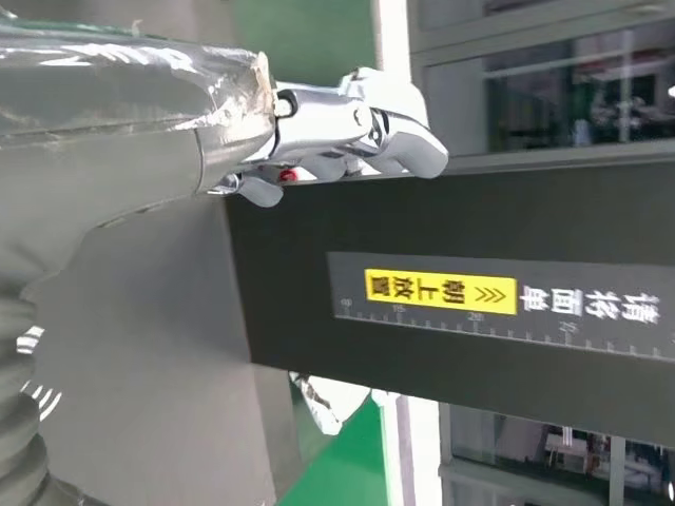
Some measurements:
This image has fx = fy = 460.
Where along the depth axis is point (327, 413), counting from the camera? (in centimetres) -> About 46.5 cm
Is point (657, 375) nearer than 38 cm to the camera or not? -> Yes
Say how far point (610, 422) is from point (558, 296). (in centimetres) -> About 7.4 cm
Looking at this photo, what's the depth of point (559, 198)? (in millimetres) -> About 232 mm
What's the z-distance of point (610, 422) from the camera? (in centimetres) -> About 24.8 cm
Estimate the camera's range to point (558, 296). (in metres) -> About 0.244 m
